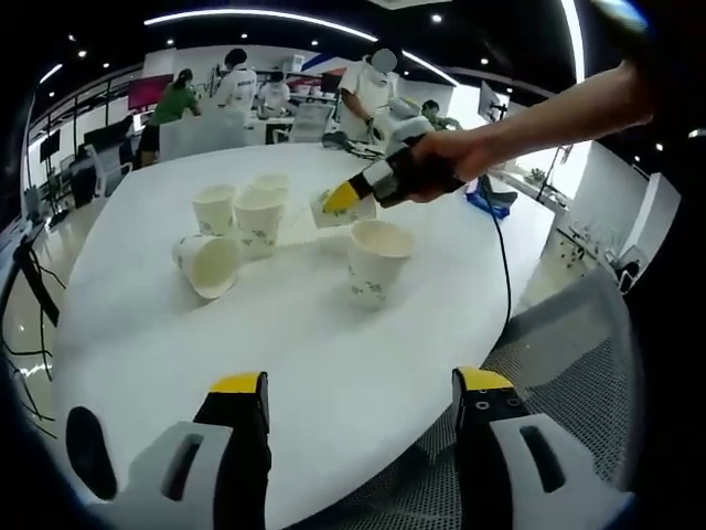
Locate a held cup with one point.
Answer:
[329,220]

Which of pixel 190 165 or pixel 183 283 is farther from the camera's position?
pixel 190 165

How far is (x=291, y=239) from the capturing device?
1.225 feet

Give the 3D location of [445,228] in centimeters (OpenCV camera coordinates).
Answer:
(20.5, -8.2, 52.4)

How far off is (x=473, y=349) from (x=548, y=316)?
0.441 ft

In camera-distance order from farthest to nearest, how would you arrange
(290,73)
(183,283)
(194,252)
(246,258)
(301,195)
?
(290,73) > (301,195) > (246,258) > (183,283) > (194,252)

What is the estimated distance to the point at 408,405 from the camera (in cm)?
18.9

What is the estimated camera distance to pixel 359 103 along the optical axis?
116.4cm

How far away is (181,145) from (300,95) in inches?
190.17

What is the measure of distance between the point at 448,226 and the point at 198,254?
1.699 ft

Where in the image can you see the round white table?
(166, 353)

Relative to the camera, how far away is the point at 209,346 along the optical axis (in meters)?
0.194

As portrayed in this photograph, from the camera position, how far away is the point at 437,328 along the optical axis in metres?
0.275

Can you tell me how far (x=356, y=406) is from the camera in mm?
182

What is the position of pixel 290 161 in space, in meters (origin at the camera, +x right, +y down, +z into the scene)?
(-0.247, -0.366, 0.768)

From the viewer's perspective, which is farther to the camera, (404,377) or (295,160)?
(295,160)

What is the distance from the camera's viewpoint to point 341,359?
22.1 centimetres

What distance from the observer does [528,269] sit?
0.451m

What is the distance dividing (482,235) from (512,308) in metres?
0.267
